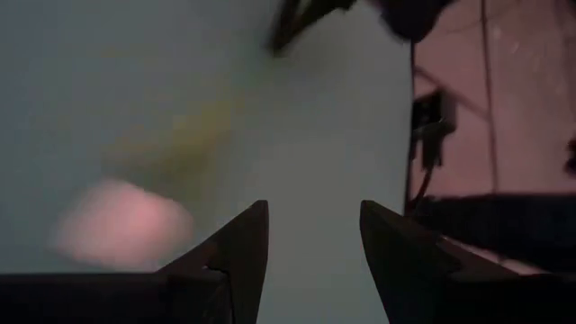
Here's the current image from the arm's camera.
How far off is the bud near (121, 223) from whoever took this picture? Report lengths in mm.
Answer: 190 millimeters
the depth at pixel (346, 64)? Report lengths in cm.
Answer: 32.6 centimeters
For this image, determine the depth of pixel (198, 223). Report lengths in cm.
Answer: 21.4 centimeters
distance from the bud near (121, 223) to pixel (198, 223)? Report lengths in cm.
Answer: 4.9 centimeters
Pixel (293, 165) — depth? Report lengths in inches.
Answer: 10.4 inches
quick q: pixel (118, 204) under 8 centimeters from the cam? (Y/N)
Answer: N
